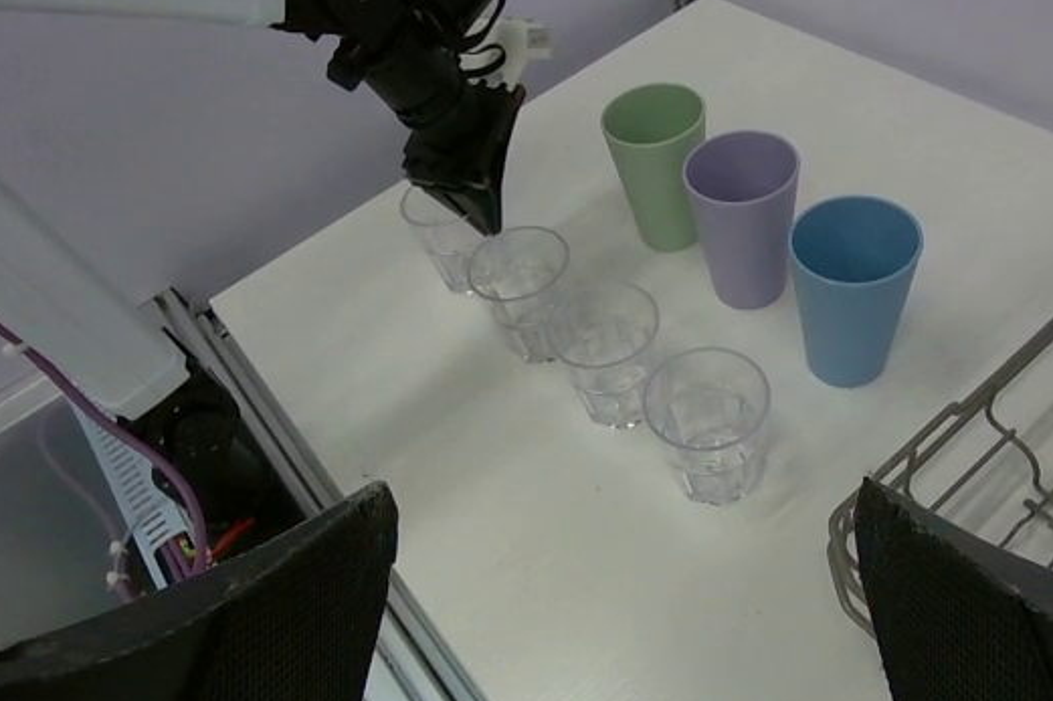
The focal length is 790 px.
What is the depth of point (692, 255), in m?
0.720
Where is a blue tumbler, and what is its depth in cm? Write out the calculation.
Position in the image: (857, 245)
Endpoints: (856, 196), (856, 384)
Apparent size = 384 - 196 = 188 px
True size ~ 13.8 cm
Distance from the camera = focal length * true size / apparent size = 790 * 13.8 / 188 = 58.0 cm
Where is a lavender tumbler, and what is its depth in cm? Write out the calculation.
Position in the image: (740, 176)
Endpoints: (741, 132), (741, 308)
Apparent size = 308 - 132 = 176 px
True size ~ 14.0 cm
Distance from the camera = focal length * true size / apparent size = 790 * 14.0 / 176 = 62.8 cm
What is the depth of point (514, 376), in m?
0.669
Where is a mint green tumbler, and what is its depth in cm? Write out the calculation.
Position in the image: (655, 124)
Endpoints: (653, 85), (653, 249)
Apparent size = 249 - 85 = 164 px
True size ~ 14.1 cm
Distance from the camera = focal length * true size / apparent size = 790 * 14.1 / 164 = 67.9 cm
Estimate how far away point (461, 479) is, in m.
0.615
